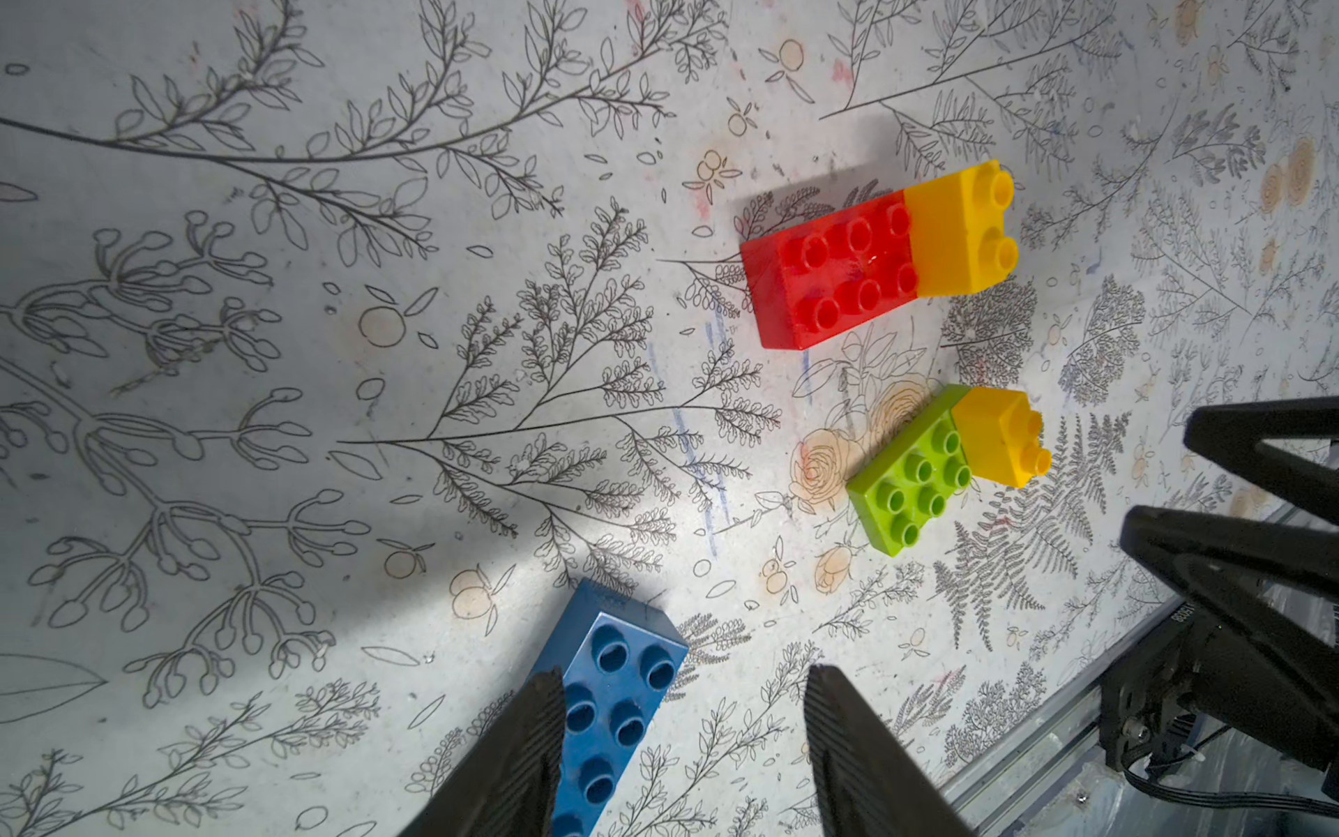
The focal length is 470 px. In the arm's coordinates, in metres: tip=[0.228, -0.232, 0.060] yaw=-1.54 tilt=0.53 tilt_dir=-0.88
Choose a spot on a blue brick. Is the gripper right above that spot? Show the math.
Blue brick: at (616, 695)
Going straight down, the gripper lands at: (619, 595)
Offset right in the picture ≈ -0.003 m
Offset up in the picture ≈ -0.023 m
Picture right, in the arm's axes = (cos(yaw), sin(yaw)) = (cos(-1.54), sin(-1.54)) = (0.031, -1.000)
Picture up, in the arm's axes = (-sin(yaw), cos(yaw)) = (1.000, 0.031)
Move = offset right * picture right + offset up * picture up = -0.003 * (0.031, -1.000) + (-0.023) * (1.000, 0.031) = (-0.023, 0.002) m
New position = tip + move = (0.228, -0.232) + (-0.023, 0.002) = (0.205, -0.230) m
Distance to move = sqrt((-0.023)^2 + 0.002^2) = 0.023 m
Lined up (within 0.02 m)? 0.023 >= 0.02, so no
